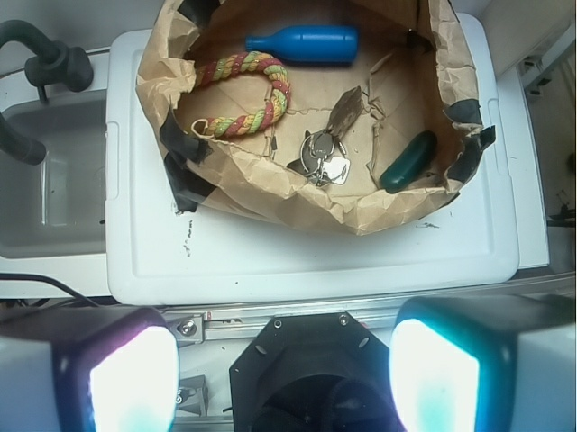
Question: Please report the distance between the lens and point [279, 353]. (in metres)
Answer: Approx. 0.256 m

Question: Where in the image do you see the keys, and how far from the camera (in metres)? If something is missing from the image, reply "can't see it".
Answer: [322, 161], 0.290 m

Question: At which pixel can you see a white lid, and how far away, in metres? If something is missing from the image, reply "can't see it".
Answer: [297, 261], 0.288 m

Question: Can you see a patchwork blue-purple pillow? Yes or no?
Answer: No

